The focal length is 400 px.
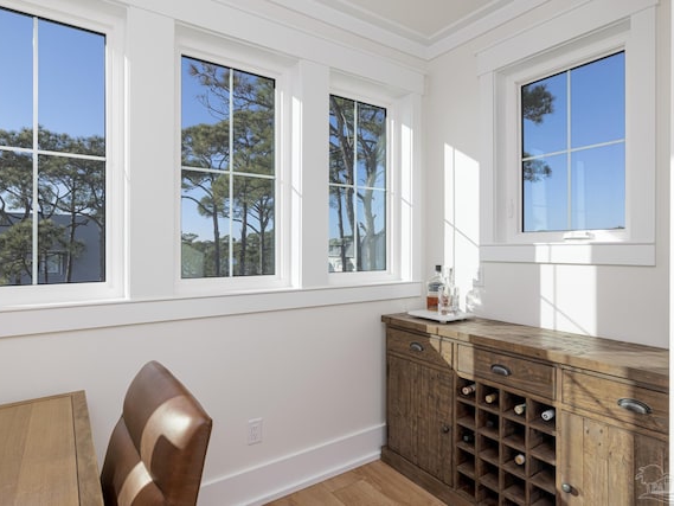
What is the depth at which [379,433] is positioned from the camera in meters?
2.47

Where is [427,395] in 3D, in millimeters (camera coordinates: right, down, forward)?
(482, 766, 2157)

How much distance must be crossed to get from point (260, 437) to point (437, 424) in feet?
3.02

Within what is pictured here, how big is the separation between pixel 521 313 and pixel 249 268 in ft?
4.89

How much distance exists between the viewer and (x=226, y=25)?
1.87m

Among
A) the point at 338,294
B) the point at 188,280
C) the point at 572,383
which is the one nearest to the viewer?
the point at 572,383

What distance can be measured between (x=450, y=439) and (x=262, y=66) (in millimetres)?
2162

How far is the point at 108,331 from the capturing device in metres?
1.61

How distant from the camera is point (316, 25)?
7.16 ft

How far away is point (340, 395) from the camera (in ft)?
7.59

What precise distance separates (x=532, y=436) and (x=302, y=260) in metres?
1.34

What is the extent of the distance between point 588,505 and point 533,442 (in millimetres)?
267

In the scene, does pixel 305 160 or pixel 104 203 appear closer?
pixel 104 203

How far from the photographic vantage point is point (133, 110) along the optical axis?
65.5 inches

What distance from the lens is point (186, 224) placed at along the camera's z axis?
1.92 m

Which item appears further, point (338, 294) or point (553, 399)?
point (338, 294)

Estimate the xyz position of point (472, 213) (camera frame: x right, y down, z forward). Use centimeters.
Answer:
(81, -23, 241)

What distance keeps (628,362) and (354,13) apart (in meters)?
2.15

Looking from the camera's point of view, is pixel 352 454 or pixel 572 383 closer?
pixel 572 383

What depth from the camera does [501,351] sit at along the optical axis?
1800mm

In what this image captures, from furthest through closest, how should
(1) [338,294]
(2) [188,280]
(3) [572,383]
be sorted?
1. (1) [338,294]
2. (2) [188,280]
3. (3) [572,383]

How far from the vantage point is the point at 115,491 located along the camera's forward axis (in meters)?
1.02

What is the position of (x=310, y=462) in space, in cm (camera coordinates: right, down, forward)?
(-15, 115, 218)
